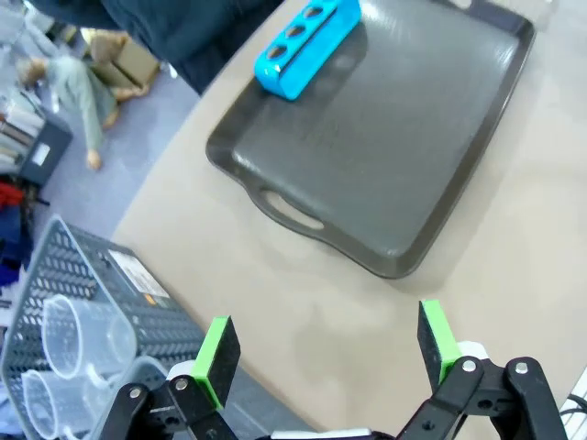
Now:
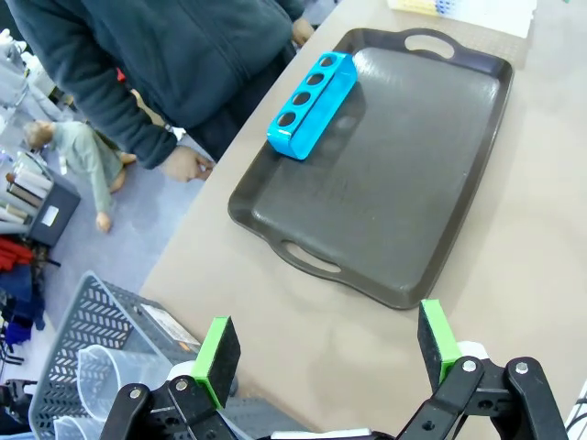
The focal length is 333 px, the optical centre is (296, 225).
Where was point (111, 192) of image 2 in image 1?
[103, 129]
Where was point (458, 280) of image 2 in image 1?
[453, 251]
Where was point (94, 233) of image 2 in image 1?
[85, 171]
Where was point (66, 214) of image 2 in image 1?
[57, 152]
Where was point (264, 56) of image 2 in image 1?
out of view
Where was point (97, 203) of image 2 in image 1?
[89, 141]
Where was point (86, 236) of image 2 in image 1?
[76, 174]
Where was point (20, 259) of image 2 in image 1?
[10, 200]
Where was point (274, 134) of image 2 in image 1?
[262, 68]
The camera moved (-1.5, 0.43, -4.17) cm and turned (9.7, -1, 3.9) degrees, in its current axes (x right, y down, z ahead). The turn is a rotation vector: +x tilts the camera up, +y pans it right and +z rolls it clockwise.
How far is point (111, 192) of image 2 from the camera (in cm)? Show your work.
Same point in image 1: (103, 129)
Lens distortion: too large to triangulate
Estimated depth ≈ 211.3 cm
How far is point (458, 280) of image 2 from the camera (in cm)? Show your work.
Same point in image 1: (453, 251)
Lens distortion: too large to triangulate
Estimated depth ≈ 33.3 cm
